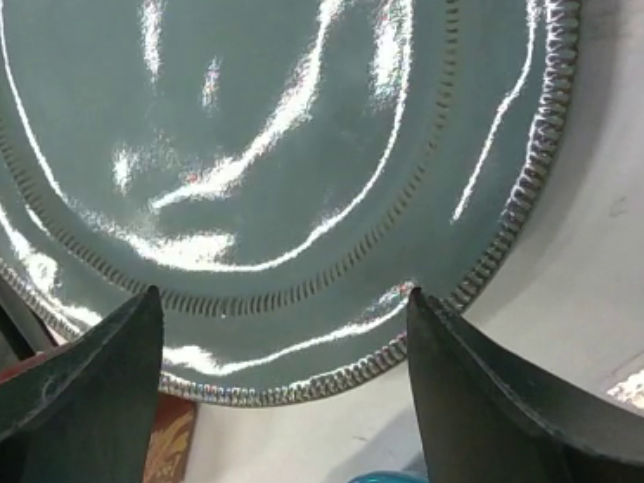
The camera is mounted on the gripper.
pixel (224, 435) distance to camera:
26 cm
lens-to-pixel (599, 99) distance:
15 cm
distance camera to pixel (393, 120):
17 cm
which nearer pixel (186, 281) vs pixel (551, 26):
pixel (551, 26)
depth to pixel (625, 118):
15 cm
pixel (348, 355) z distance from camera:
18 cm
